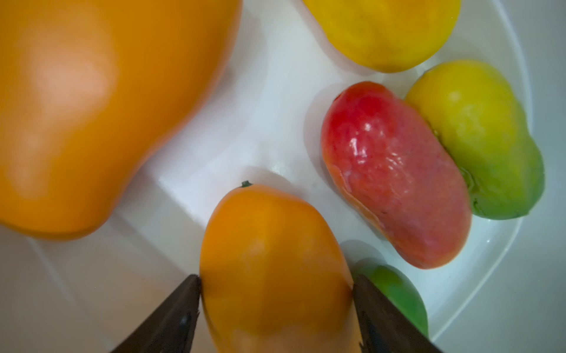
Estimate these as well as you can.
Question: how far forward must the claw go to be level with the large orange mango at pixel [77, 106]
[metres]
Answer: 0.006 m ahead.

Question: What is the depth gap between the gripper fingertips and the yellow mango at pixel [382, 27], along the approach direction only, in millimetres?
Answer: About 51 mm, forward only.

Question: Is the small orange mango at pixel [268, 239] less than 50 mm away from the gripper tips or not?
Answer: Yes

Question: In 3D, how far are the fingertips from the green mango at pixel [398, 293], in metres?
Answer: Around 0.078 m to the green mango at pixel [398, 293].

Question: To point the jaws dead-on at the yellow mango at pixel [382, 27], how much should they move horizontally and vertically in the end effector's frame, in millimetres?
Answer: Aligning the claw with the yellow mango at pixel [382, 27] in the gripper's own frame takes 49 mm to the right and 103 mm up.

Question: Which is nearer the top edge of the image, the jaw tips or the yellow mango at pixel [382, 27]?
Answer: The yellow mango at pixel [382, 27] is closer to the top edge than the jaw tips.

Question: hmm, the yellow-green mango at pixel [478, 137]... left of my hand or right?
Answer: right

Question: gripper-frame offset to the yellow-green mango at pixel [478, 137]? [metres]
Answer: The fingertips will meet the yellow-green mango at pixel [478, 137] after a gripper-frame move of 0.106 m to the right, 0.056 m up and 0.040 m forward.

